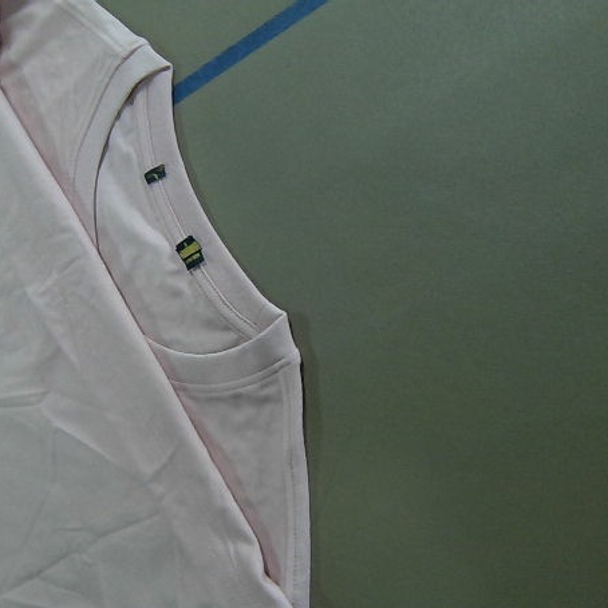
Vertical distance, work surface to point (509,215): 0.0 cm
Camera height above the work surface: 28.3 cm
